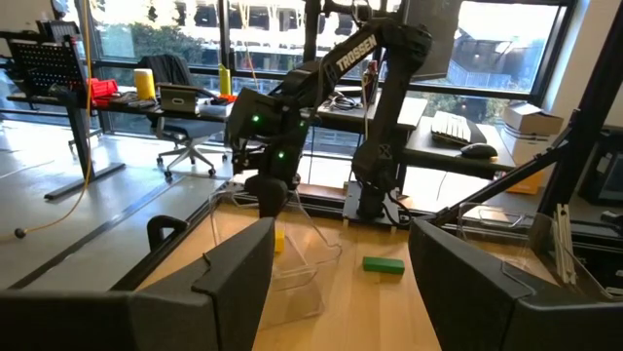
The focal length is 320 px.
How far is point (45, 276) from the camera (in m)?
1.712
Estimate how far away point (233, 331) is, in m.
0.068
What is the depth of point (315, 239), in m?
0.673
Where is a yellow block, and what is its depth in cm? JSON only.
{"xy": [282, 239], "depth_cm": 65.8}
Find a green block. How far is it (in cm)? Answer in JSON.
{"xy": [382, 264], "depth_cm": 58.3}
